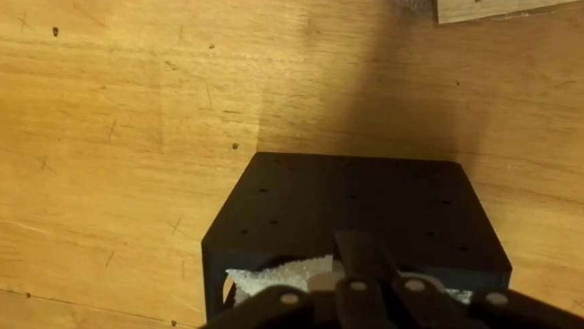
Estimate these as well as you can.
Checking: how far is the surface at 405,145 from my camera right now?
roughly 0.332 meters
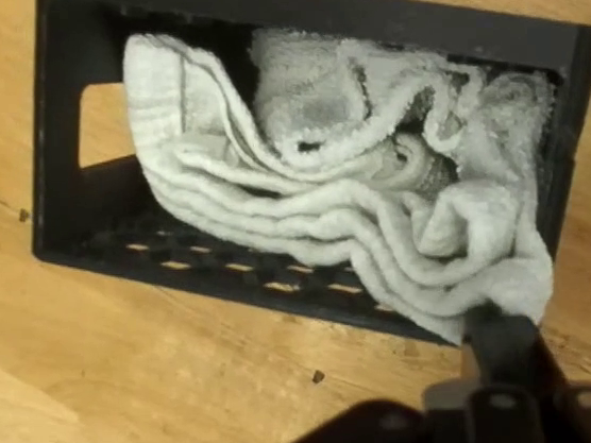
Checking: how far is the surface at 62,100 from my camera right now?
roughly 0.210 meters
